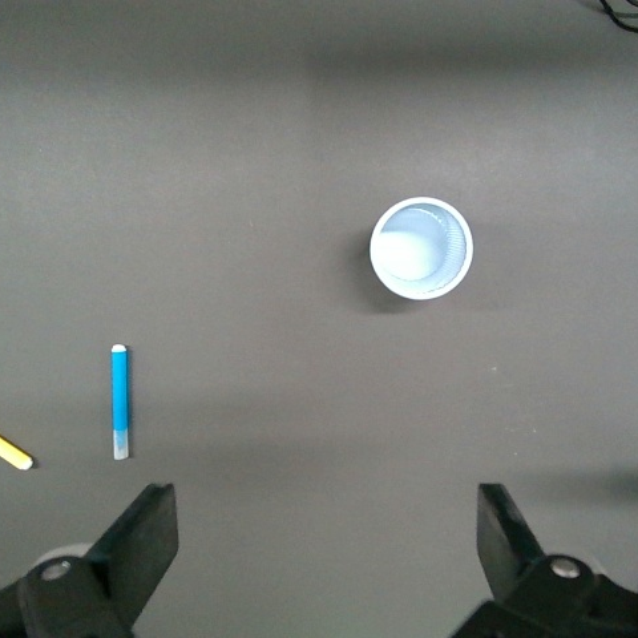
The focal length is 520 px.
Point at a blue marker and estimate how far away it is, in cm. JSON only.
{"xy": [117, 352], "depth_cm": 57.0}
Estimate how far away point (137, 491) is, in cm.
60.4
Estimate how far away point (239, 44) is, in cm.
52.8
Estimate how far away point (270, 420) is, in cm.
58.5
